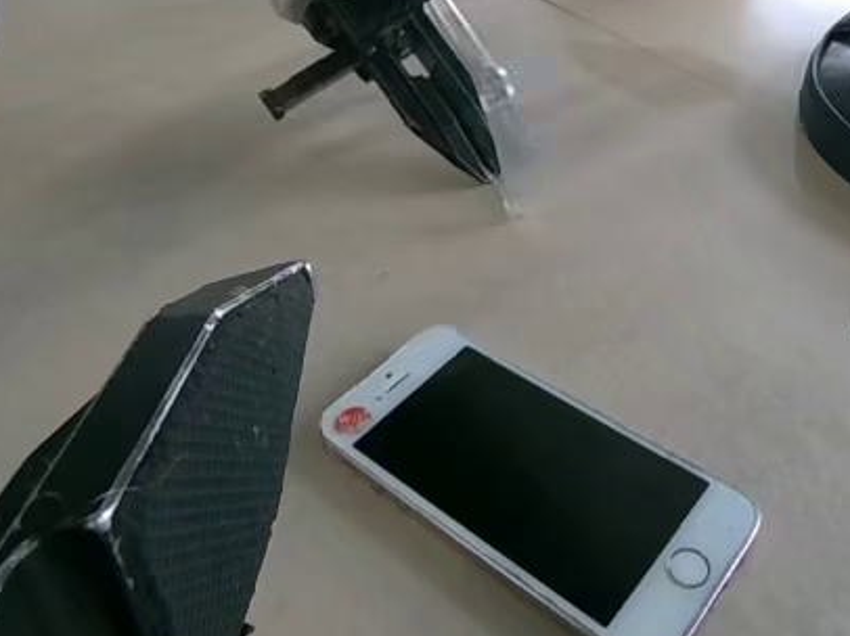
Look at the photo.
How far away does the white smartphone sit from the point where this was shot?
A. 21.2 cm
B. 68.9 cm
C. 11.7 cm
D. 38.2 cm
A.
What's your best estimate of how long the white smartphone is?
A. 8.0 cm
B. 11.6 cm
B.
